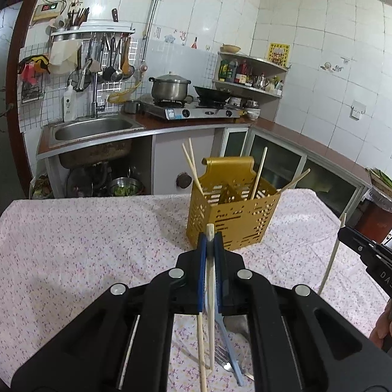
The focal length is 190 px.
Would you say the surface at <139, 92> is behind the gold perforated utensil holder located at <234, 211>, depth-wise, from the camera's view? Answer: Yes
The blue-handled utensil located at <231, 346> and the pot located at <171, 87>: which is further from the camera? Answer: Probably the pot.
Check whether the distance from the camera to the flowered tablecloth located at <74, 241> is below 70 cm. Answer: Yes
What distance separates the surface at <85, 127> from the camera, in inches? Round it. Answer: Estimated at 37 in.
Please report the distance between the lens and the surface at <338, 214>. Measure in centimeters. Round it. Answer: Maybe 112 cm.
